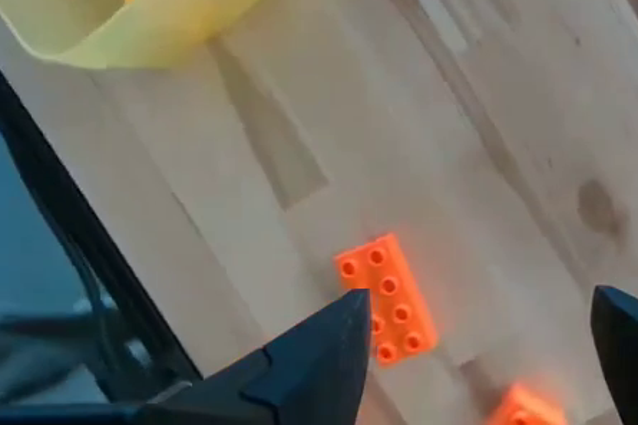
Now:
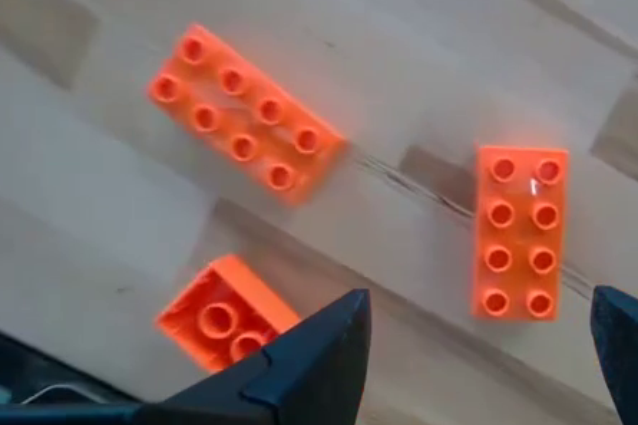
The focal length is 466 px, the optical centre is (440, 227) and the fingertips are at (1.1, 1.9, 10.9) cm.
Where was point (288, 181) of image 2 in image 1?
[390, 358]
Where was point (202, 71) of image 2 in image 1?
[376, 271]
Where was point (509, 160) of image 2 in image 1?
[524, 420]
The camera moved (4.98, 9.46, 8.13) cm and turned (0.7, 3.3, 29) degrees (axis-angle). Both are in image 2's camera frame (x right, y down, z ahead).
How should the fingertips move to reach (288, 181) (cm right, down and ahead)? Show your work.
Match in image 1: (390, 358)
Lens distortion: small
With the camera's turn undone = (390, 358) rotated by (-0.7, -3.3, -29) degrees = (436, 379)
Shift in y = 379 − 181 = 198 px
Pixels from centre = 379 − 227 = 152 px
Depth = (focal length × move down − pixels from centre × move ahead) / shift = (466 × 9.46 − 152 × 8.13) / 198 = (4408.36 − 1235.76) / 198 = 3172.6 / 198 = 16.0 cm
Right of the camera = (x − centre x) × depth / focal length = (288 − 440) × 16.0 / 466 = -5.2 cm
Down from the camera = (y − centre y) × depth / focal length = (181 − 227) × 16.0 / 466 = -1.6 cm
Offset = (right, down, depth) − fingertips = (-5.2, -1.6, 16.0) − (1.1, 1.9, 10.9) = (-6.3, -3.5, 5.1) cm
Would closing now pinch that exact spot? no
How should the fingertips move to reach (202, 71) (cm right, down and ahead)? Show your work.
Match in image 1: (376, 271)
Lens distortion: small
With the camera's turn undone = (376, 271) rotated by (-0.7, -3.3, -29) degrees = (381, 309)
Shift in y = 309 − 71 = 238 px
Pixels from centre = 309 − 227 = 82 px
Depth = (focal length × move down − pixels from centre × move ahead) / shift = (466 × 9.46 − 82 × 8.13) / 238 = (4408.36 − 666.66) / 238 = 3741.7 / 238 = 15.7 cm
Right of the camera = (x − centre x) × depth / focal length = (202 − 440) × 15.7 / 466 = -8.0 cm
Down from the camera = (y − centre y) × depth / focal length = (71 − 227) × 15.7 / 466 = -5.3 cm
Offset = (right, down, depth) − fingertips = (-8.0, -5.3, 15.7) − (1.1, 1.9, 10.9) = (-9.1, -7.2, 4.8) cm
Would closing now pinch that exact spot? no
